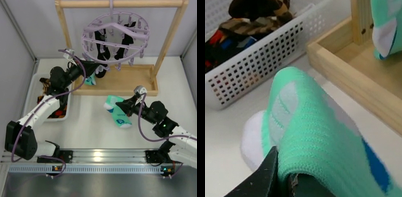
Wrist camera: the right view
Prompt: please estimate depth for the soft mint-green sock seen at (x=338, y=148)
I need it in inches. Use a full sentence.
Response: The soft mint-green sock seen at (x=338, y=148) lies at roughly 4.7 in from the camera.

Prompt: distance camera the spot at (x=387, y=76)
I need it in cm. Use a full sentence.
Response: The depth of the spot at (x=387, y=76) is 47.9 cm.

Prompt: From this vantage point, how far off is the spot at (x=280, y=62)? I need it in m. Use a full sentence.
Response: Along the camera's viewing axis, the spot at (x=280, y=62) is 0.520 m out.

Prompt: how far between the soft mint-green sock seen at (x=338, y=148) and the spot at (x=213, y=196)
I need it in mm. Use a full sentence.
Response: The soft mint-green sock seen at (x=338, y=148) and the spot at (x=213, y=196) are 330 mm apart.

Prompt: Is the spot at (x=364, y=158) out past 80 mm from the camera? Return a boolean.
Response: true

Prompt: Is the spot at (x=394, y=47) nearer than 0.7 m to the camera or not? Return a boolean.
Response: true

